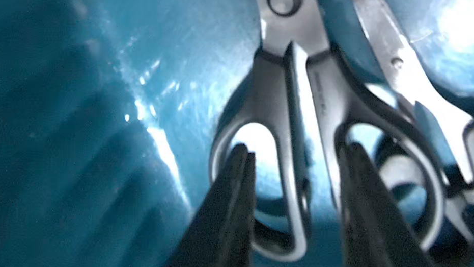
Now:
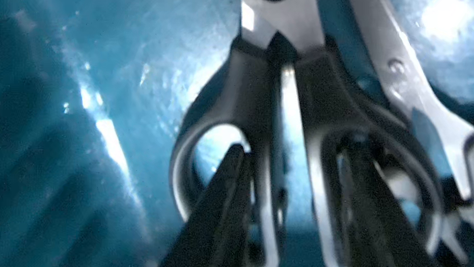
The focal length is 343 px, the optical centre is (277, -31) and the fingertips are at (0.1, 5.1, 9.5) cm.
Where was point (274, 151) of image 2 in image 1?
[296, 147]
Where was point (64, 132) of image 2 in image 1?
[124, 139]
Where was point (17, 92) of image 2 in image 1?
[87, 106]
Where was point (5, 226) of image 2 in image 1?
[82, 218]
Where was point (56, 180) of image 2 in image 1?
[120, 180]
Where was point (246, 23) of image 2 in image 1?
[265, 36]
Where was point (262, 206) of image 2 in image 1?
[289, 198]
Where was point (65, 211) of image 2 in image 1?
[126, 208]
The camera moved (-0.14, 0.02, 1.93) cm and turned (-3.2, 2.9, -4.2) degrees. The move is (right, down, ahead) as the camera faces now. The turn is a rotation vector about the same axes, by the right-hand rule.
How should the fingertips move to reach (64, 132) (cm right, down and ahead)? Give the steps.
Match in image 1: (124, 139)
Lens distortion: small
With the camera's turn undone = (124, 139) rotated by (3.2, -2.9, 4.2) degrees = (95, 107)
Disparity in x = 95 - 64 = 31 px
Pixels from centre = 95 - 277 = -182 px
Depth = (focal length · move right - pixels from centre · move ahead) / disparity = (343 · (-0.14) - (-182) · 1.93) / 31 = (-48.02 - (-351.26)) / 31 = 303.24 / 31 = 9.8 cm
Right of the camera ≈ -6.1 cm
Down from the camera ≈ 4.3 cm
From the fingertips = (right, down, depth) - fingertips = (-6.1, 4.3, 9.8) - (0.1, 5.1, 9.5) = (-6.2, -0.8, 0.3) cm
Between the fingers? no
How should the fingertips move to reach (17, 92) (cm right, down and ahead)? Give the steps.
Match in image 1: (87, 106)
Lens distortion: small
With the camera's turn undone = (87, 106) rotated by (3.2, -2.9, 4.2) degrees = (59, 73)
Disparity in x = 59 - 17 = 42 px
Pixels from centre = 59 - 277 = -218 px
Depth = (focal length · move right - pixels from centre · move ahead) / disparity = (343 · (-0.14) - (-218) · 1.93) / 42 = (-48.02 - (-420.74)) / 42 = 372.72 / 42 = 8.9 cm
Right of the camera ≈ -6.8 cm
Down from the camera ≈ 3.0 cm
From the fingertips = (right, down, depth) - fingertips = (-6.8, 3.0, 8.9) - (0.1, 5.1, 9.5) = (-6.9, -2.1, -0.6) cm
Between the fingers? no
